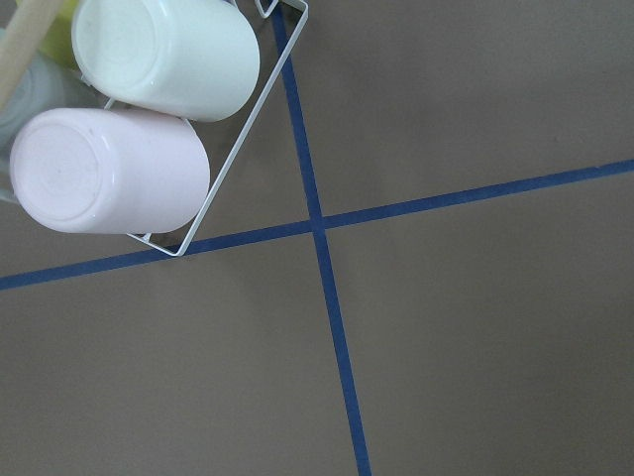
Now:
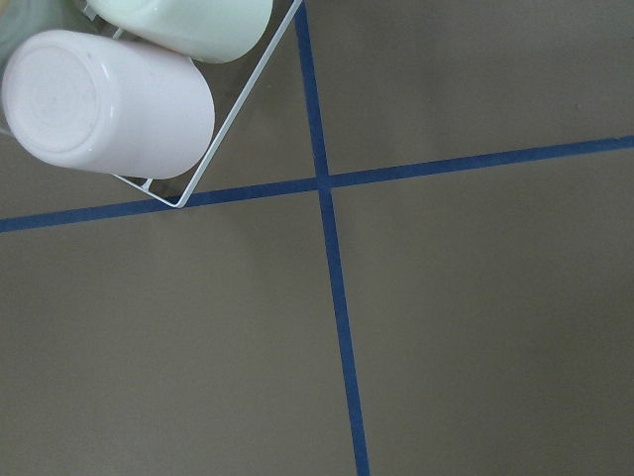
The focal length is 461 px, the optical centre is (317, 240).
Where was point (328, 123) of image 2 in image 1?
[319, 168]
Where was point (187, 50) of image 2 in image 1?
[183, 113]
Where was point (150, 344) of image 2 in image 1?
[155, 392]
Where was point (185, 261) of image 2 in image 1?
[187, 308]
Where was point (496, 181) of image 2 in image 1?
[484, 215]
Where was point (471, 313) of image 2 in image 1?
[468, 344]
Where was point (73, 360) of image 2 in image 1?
[80, 412]
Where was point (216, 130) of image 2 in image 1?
[212, 180]
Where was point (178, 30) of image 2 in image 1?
[173, 98]
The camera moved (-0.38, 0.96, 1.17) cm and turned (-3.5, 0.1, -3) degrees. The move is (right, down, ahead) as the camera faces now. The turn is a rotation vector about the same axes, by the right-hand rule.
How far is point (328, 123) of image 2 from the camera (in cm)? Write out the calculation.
Same point in image 1: (319, 168)
Lens distortion: small
Without the rotation = (319, 168) rotated by (3.5, -0.1, 3) degrees = (323, 139)
Parallax in y = 139 - 123 = 16 px
Pixels from centre = 139 - 240 = -101 px
Depth = (focal length · move down - pixels from centre · move ahead) / parallax = (461 · 0.96 - (-101) · 1.17) / 16 = (442.56 - (-118.17)) / 16 = 560.73 / 16 = 35.0 cm
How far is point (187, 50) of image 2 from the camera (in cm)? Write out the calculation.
Same point in image 1: (183, 113)
Lens distortion: small
Without the rotation = (183, 113) rotated by (3.5, -0.1, 3) degrees = (187, 75)
Parallax in y = 75 - 50 = 25 px
Pixels from centre = 75 - 240 = -165 px
Depth = (focal length · move down - pixels from centre · move ahead) / parallax = (461 · 0.96 - (-165) · 1.17) / 25 = (442.56 - (-193.05)) / 25 = 635.61 / 25 = 25.4 cm
